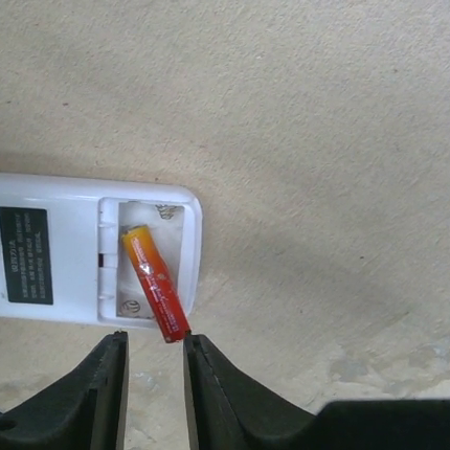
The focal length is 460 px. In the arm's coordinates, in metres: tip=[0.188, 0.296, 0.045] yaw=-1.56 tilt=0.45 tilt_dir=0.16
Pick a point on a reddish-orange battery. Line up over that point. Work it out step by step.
Reddish-orange battery: pixel (145, 259)
Where the gripper would land: (158, 321)
Gap right in the image ≈ -0.005 m
Gap up in the image ≈ 0.021 m
Image right, in the arm's axes = (cos(yaw), sin(yaw)) = (cos(-1.56), sin(-1.56)) = (0.011, -1.000)
Image up, in the arm's axes = (-sin(yaw), cos(yaw)) = (1.000, 0.011)
Move = gap right * image right + gap up * image up = -0.005 * (0.011, -1.000) + 0.021 * (1.000, 0.011) = (0.021, 0.005) m
New position = tip + move = (0.188, 0.296) + (0.021, 0.005) = (0.209, 0.301) m
Length of the move = sqrt(0.021^2 + 0.005^2) = 0.022 m
Lined up before moving (within 0.02 m)? 0.022 >= 0.02, so no
